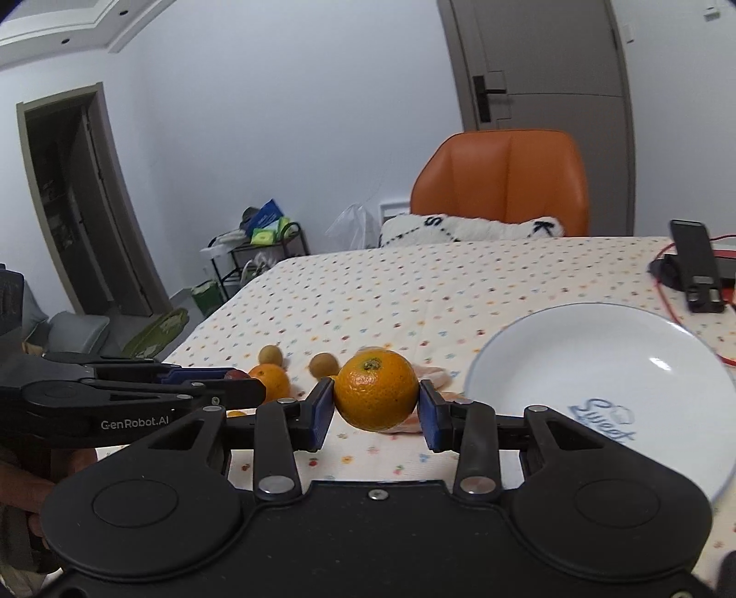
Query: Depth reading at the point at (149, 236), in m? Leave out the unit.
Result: 2.309
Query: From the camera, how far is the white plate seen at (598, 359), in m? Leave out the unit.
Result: 0.239
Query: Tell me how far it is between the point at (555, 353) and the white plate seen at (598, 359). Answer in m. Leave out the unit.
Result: 0.040
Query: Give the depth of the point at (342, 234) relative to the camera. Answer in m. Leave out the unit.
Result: 1.691
